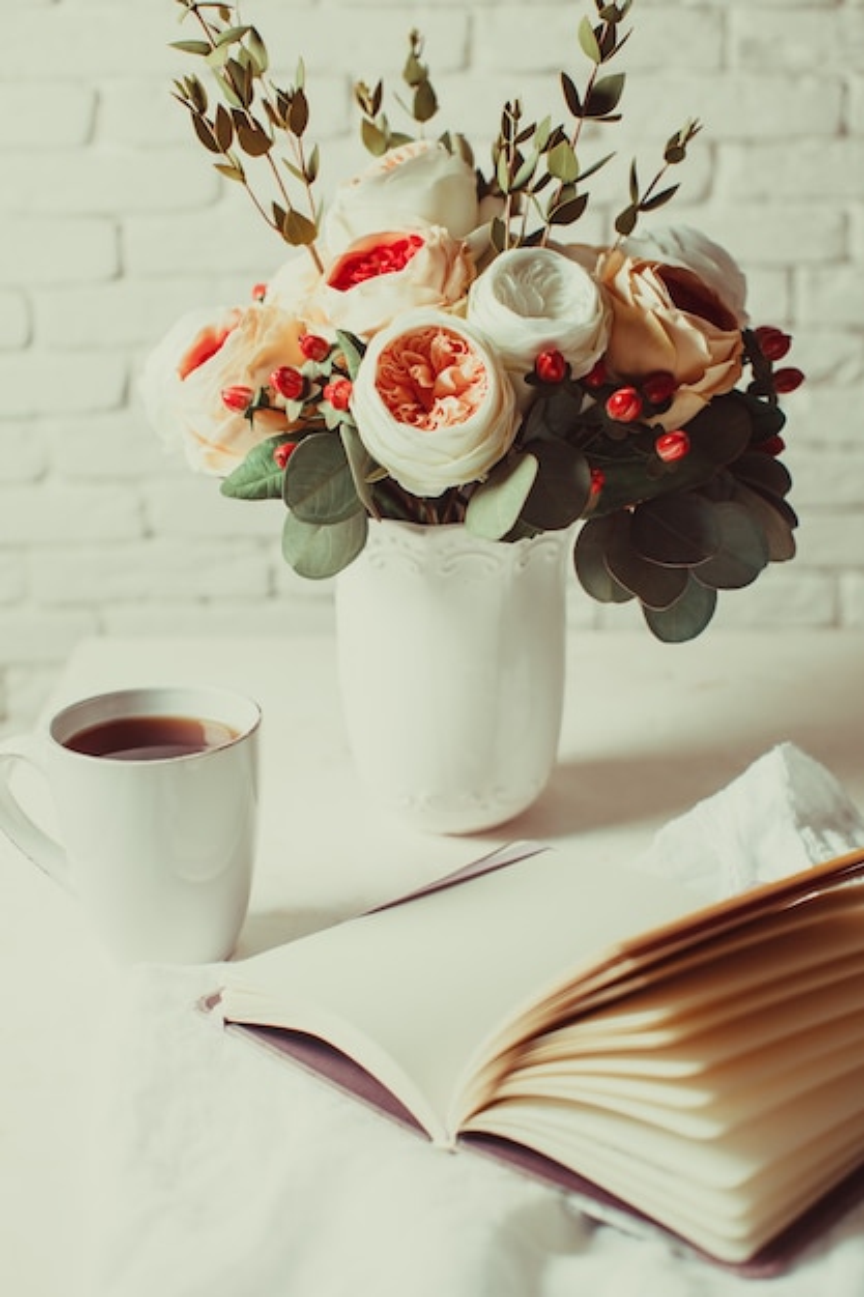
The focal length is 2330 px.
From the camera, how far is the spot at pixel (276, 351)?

103.6 centimeters

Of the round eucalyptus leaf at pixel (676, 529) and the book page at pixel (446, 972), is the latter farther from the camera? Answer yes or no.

no

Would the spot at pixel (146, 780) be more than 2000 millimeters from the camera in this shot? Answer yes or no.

no

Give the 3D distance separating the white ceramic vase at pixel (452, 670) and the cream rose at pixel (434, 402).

14.9 centimeters

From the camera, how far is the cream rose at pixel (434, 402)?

99.2 centimeters

